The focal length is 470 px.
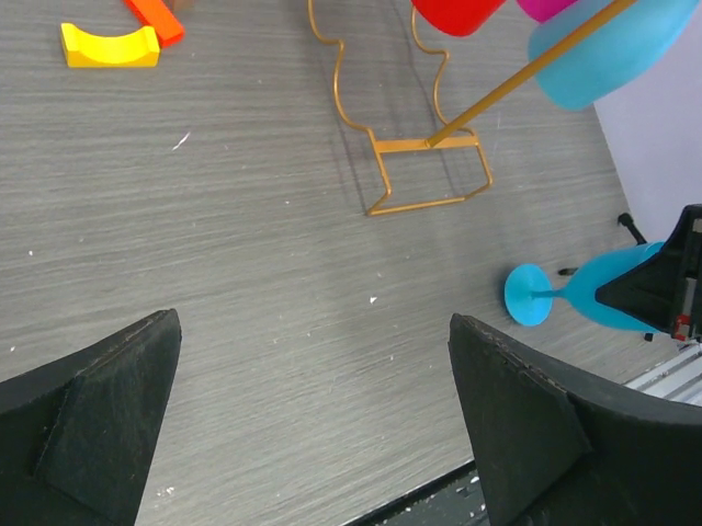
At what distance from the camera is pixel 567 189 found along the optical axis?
70.3 centimetres

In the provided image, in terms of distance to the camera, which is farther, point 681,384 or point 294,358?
point 681,384

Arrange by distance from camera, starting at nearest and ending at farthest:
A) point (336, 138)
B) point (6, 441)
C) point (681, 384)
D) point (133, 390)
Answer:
point (6, 441) → point (133, 390) → point (336, 138) → point (681, 384)

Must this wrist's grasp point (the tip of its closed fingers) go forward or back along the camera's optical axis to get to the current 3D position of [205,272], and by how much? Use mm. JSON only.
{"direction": "forward", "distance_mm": 263}

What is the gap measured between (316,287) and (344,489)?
0.616 ft

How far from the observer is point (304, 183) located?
1.589 ft

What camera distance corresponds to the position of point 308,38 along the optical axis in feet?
1.741

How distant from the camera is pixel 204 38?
1.526ft

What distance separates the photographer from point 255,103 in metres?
0.477

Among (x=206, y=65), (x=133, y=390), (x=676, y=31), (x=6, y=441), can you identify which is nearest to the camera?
(x=6, y=441)

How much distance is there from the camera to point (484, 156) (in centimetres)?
58.1

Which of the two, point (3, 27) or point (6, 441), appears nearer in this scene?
point (6, 441)

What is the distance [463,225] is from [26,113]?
1.506 ft

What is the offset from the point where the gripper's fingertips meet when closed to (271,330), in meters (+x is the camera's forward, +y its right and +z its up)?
(0.281, -0.061, -0.043)

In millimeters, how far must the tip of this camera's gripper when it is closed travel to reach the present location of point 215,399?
280

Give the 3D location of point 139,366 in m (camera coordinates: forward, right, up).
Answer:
(0.114, -0.052, -0.026)

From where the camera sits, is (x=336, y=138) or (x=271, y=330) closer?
(x=271, y=330)

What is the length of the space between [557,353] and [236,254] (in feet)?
1.394

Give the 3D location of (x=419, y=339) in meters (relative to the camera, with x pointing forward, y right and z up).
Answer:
(0.510, 0.072, -0.081)

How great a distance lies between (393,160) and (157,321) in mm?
453

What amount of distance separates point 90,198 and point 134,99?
104 millimetres

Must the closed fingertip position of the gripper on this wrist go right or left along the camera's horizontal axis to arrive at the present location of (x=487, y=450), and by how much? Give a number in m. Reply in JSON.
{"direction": "right", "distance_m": 0.046}

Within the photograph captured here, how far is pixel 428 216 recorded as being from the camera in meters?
0.556

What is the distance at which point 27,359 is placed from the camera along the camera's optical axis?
0.330 m

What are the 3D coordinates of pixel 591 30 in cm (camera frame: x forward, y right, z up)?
(35.4, 17.4, 17.0)

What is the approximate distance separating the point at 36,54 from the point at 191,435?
346mm

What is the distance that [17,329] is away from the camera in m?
0.331
